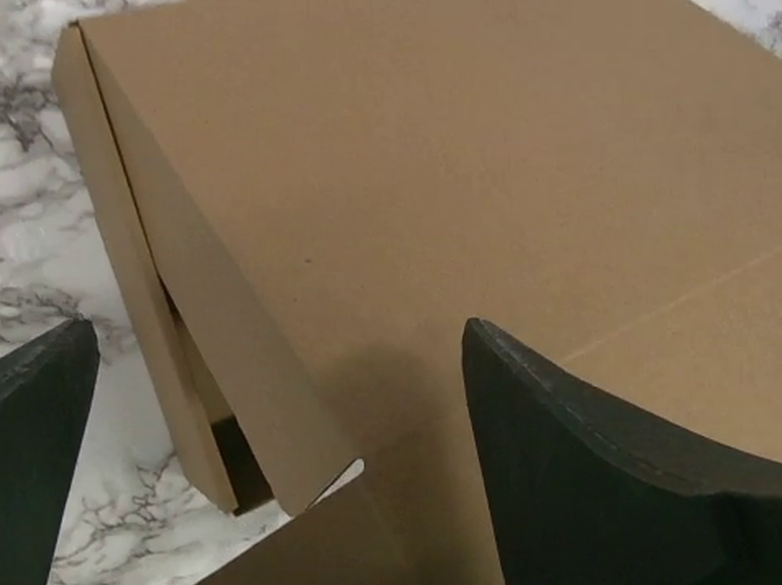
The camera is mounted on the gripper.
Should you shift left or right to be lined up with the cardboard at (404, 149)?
right
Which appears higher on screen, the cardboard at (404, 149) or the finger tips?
the cardboard at (404, 149)
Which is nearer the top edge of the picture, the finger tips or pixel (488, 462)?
the finger tips
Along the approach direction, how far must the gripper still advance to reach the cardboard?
8.1 centimetres
